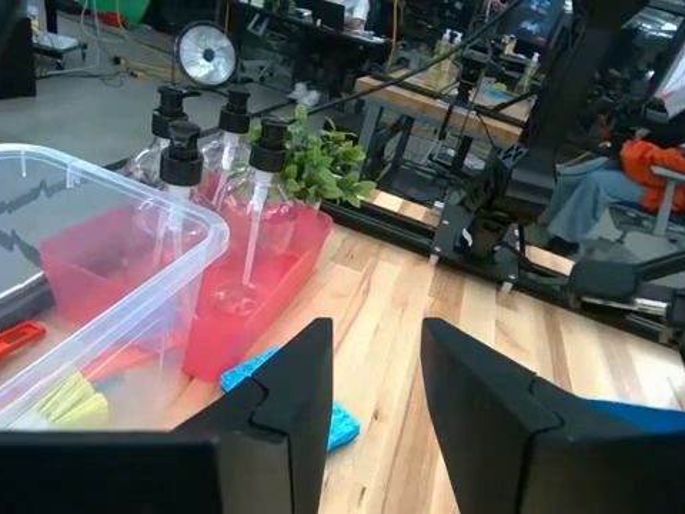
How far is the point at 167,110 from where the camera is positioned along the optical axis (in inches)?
15.68

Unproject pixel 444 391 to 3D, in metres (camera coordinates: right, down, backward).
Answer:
(0.020, 0.026, -0.089)

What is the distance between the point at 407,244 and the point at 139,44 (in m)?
4.902

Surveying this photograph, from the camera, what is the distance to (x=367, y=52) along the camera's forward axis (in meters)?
3.585

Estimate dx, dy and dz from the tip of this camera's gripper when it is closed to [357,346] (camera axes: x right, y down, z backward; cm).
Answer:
(0.6, 7.0, -35.9)

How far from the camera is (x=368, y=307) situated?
0.531 metres

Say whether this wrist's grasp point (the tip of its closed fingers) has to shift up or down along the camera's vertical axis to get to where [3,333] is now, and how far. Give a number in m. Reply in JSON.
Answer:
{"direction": "down", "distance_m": 0.039}

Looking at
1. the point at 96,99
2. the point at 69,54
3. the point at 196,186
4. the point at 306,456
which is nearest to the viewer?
the point at 306,456

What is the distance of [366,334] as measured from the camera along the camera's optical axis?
0.486 meters

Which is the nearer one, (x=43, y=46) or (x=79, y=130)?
(x=79, y=130)

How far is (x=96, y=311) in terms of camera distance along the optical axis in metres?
0.377

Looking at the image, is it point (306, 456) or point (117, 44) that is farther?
point (117, 44)

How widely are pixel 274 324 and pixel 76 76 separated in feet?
13.532

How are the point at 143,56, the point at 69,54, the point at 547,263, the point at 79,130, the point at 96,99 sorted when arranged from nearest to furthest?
the point at 547,263
the point at 79,130
the point at 96,99
the point at 69,54
the point at 143,56

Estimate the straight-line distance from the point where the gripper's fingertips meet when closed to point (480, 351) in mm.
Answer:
29

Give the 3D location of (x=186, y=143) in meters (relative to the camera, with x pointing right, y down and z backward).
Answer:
(-0.111, -0.081, -0.328)

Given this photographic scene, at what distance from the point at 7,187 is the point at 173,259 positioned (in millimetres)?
127

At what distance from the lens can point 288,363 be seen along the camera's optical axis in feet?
0.261

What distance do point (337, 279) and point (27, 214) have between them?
1.067 feet

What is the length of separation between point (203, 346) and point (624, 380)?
473mm

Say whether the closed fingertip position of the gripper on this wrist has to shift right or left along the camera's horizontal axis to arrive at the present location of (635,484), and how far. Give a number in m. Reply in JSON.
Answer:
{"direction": "right", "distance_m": 0.017}

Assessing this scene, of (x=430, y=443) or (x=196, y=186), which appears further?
(x=430, y=443)

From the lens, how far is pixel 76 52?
381.0 centimetres

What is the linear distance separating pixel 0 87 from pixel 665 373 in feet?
12.132

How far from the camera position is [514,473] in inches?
2.48

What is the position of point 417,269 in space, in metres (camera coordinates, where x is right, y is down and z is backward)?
(0.103, 0.017, -0.637)

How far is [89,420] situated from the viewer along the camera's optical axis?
0.858 feet
